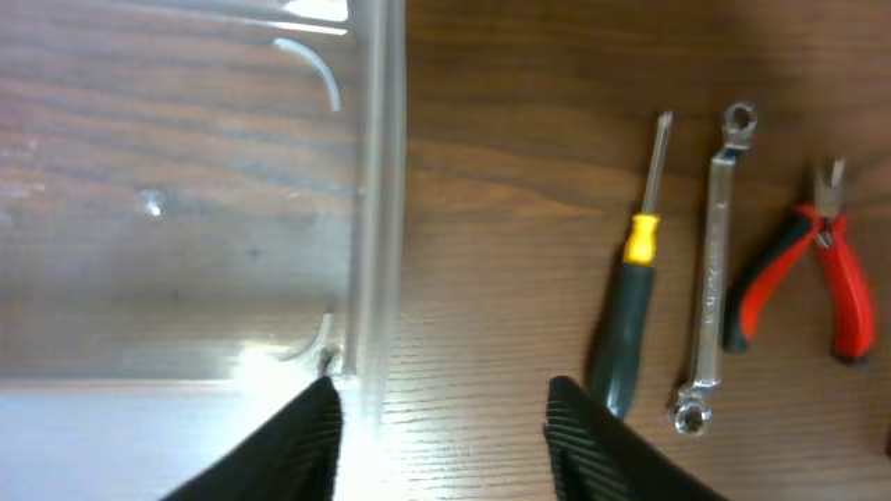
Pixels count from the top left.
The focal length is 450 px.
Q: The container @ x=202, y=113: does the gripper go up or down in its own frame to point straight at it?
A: To aim directly at the container @ x=202, y=113, the end effector must shift, in its own frame, up.
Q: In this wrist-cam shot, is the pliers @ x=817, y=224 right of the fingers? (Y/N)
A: Y.
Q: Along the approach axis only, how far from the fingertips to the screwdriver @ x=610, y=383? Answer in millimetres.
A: Estimated 93 millimetres.
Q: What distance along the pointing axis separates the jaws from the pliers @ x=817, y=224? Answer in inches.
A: Looks like 5.4 inches.
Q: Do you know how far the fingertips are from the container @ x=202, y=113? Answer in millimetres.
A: Something like 167 millimetres.
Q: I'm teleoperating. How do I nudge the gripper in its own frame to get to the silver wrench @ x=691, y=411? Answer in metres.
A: Move 0.127 metres right, 0.100 metres down and 0.103 metres forward.
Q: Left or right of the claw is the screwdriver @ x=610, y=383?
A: Right, that's it.
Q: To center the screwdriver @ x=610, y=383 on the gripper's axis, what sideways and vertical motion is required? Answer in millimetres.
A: The alignment correction needed for the screwdriver @ x=610, y=383 in the end effector's frame is 78 millimetres right and 72 millimetres down.
